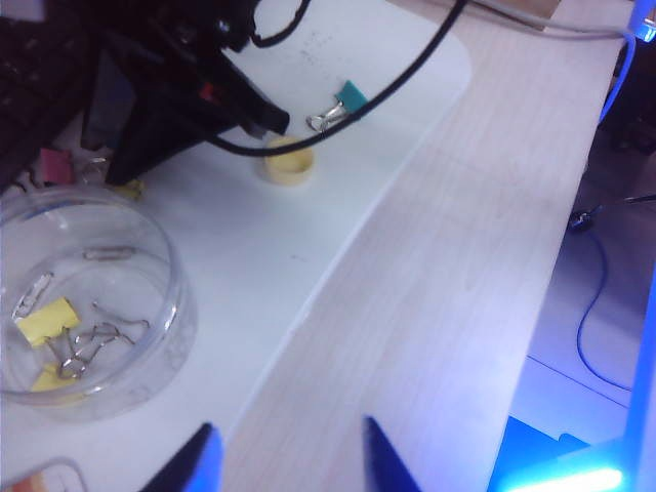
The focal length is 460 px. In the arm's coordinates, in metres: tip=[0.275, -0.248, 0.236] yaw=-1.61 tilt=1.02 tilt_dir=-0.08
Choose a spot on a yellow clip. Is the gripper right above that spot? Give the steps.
Yellow clip: at (46, 323)
Where the gripper would land: (293, 485)
Offset right in the image ≈ -0.137 m
Offset up in the image ≈ 0.071 m
Image right, in the arm's axes = (cos(yaw), sin(yaw)) = (cos(-1.61), sin(-1.61)) = (-0.039, -0.999)
Image up, in the arm's axes = (-sin(yaw), cos(yaw)) = (0.999, -0.039)
Move = offset right × image right + offset up × image up = -0.137 × (-0.039, -0.999) + 0.071 × (0.999, -0.039) = (0.076, 0.134) m
Target = tip + move = (0.275, -0.248) + (0.076, 0.134) = (0.351, -0.114) m
Length of the move = √(0.076² + 0.134²) = 0.154 m
Lined up (within 0.02 m)? 0.154 ≥ 0.02, so no
